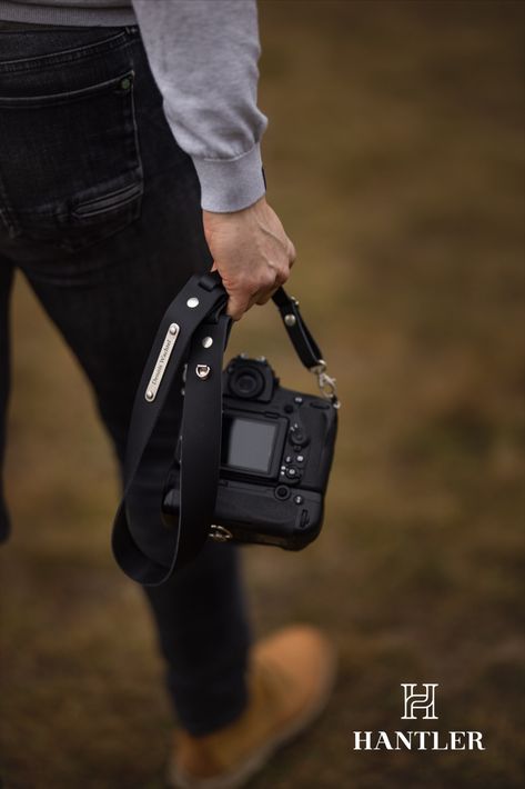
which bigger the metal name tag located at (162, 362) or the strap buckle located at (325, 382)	The metal name tag
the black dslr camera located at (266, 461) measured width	15 centimetres
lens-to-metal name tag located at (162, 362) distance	114 centimetres
